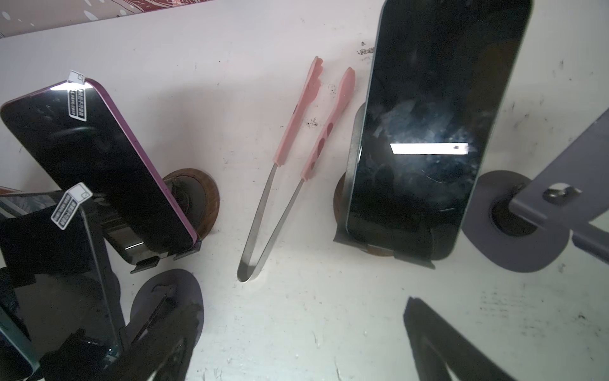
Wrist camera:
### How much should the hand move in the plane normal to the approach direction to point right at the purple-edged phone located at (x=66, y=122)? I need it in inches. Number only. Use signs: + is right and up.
(-6.5, 2.3)

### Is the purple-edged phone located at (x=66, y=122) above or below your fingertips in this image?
above

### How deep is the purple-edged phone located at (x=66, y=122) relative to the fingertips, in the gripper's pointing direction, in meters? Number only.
0.093

